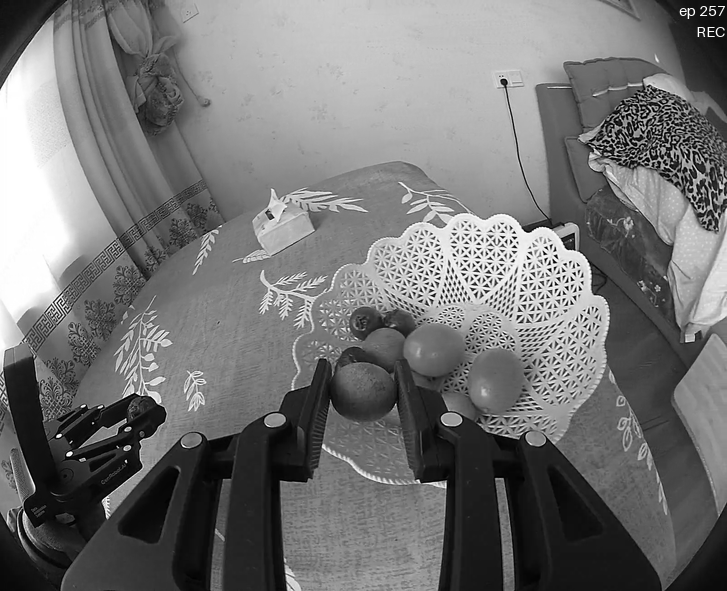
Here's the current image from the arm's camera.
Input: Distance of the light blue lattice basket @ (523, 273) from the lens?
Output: 0.195 m
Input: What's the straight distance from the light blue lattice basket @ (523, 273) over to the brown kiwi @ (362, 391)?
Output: 0.167 m
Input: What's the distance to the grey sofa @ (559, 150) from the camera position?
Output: 0.979 m
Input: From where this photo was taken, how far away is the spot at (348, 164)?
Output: 1.142 m
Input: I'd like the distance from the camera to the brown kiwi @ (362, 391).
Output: 0.105 m
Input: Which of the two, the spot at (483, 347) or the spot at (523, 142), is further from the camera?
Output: the spot at (523, 142)
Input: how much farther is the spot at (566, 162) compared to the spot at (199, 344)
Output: 0.635 m
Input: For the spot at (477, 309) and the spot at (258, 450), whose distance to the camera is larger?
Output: the spot at (477, 309)
